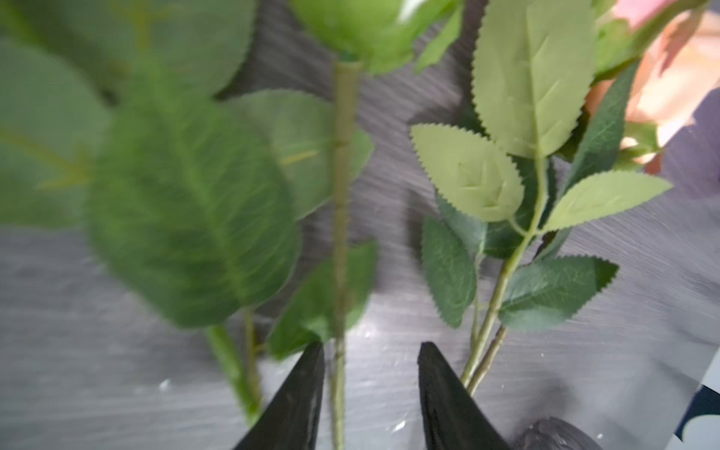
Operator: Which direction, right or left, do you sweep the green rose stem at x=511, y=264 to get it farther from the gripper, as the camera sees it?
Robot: right
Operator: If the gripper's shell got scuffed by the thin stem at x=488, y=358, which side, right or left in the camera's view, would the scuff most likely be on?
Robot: right
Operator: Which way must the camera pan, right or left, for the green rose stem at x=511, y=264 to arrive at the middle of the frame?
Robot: right
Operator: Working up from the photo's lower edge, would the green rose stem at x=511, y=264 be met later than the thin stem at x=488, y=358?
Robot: yes
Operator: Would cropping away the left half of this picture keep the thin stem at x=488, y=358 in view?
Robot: yes
